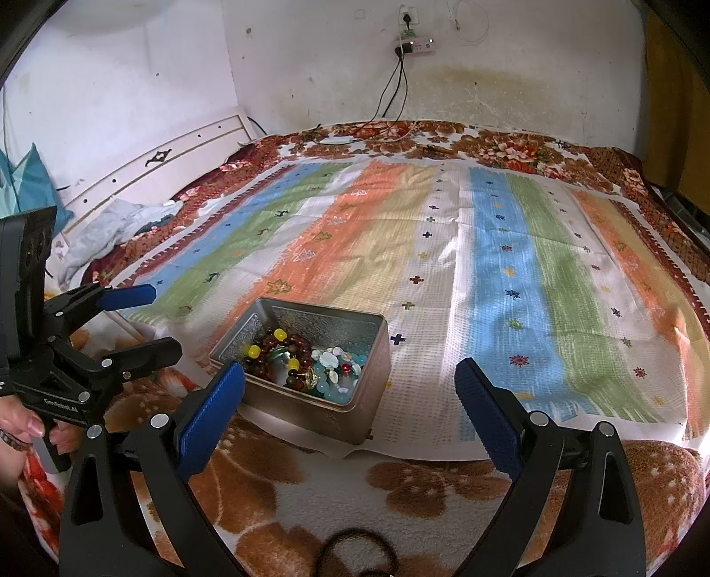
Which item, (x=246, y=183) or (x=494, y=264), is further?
(x=246, y=183)

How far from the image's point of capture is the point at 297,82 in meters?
1.051

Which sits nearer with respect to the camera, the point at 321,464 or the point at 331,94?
the point at 321,464

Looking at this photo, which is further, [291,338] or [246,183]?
[246,183]

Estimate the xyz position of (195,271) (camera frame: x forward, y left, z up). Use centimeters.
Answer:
(46.1, 30.6, 3.7)

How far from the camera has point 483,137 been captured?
2.864 feet

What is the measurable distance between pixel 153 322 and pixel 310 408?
0.287 metres

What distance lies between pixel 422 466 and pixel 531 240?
0.446m

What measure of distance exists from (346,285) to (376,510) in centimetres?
30.2

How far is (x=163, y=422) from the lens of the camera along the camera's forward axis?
2.42 inches

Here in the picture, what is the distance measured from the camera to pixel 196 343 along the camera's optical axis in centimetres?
31.6

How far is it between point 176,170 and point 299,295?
103.4 cm

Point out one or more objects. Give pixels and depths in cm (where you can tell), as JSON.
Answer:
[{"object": "floral blanket", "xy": [400, 484], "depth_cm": 13.1}, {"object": "dark hair tie", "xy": [355, 551]}, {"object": "open metal tin", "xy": [372, 353], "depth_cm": 19.9}, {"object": "striped cloth", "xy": [510, 266], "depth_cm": 37.6}]

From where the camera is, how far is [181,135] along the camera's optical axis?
0.921 meters

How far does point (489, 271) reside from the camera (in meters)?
0.373

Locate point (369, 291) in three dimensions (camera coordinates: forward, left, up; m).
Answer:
(0.368, -0.021, -0.001)

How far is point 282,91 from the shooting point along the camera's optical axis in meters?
1.102

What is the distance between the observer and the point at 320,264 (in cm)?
43.0
